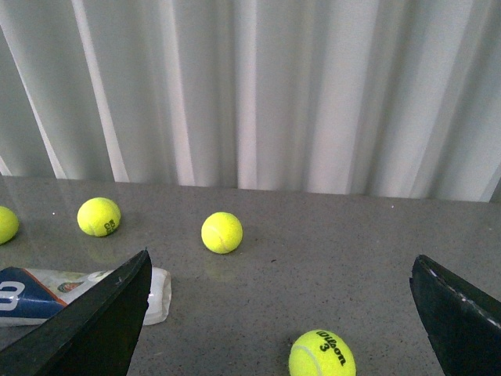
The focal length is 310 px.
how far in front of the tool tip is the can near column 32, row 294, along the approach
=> 17 cm more.
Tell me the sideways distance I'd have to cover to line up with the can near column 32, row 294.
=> Something like 26 cm left.
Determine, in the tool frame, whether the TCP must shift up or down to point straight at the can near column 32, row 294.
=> Go down.
